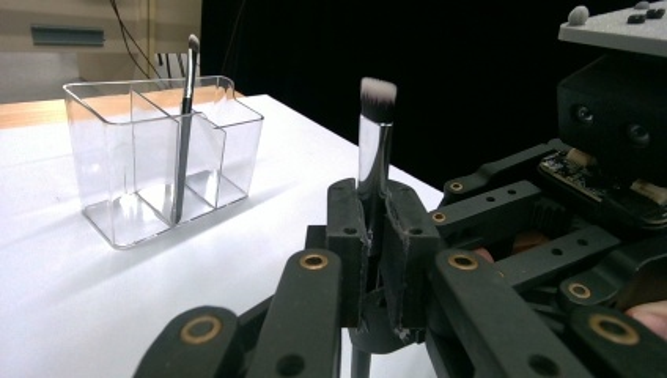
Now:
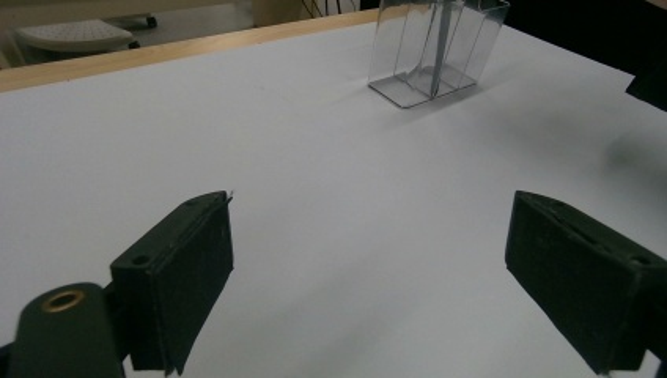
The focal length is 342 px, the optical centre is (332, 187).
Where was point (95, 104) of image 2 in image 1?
out of view
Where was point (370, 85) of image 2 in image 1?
[85, 211]
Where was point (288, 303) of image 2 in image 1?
out of view
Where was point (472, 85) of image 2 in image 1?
[240, 200]
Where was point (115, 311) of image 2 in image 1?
on the gripper
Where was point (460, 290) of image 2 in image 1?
out of view
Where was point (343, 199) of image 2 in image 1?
out of view
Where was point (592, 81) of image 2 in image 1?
hidden
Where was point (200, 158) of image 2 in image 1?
out of view
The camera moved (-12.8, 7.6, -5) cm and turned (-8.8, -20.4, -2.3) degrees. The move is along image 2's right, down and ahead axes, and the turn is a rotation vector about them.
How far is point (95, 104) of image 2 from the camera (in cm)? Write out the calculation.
Match in image 1: out of view, so can't triangulate
Depth ≈ 29.4 cm
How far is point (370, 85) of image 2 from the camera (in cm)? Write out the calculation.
Match in image 1: (85, 211)
Lens distortion: small
Corrected for the turn = (85, 211) rotated by (8.8, 20.4, 2.3) degrees = (238, 152)
Shift in x = 238 - 370 = -132 px
Pixels from centre = 238 - 332 = -94 px
Depth = (focal length × move right - pixels from centre × move ahead) / shift = (342 × (-12.8) - (-94) × (-5)) / (-132) = (-4377.6 - 470) / (-132) = -4847.6 / (-132) = 36.7 cm
